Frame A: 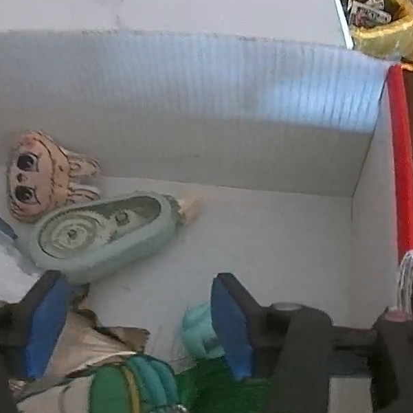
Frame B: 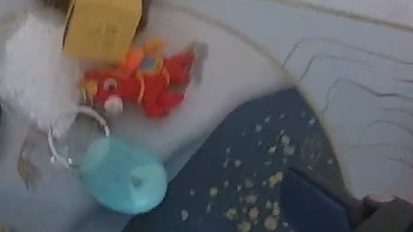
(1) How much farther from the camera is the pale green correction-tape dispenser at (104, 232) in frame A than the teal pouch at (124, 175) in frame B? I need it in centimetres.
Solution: 6.7 centimeters
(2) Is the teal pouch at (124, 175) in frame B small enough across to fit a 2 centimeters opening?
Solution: no
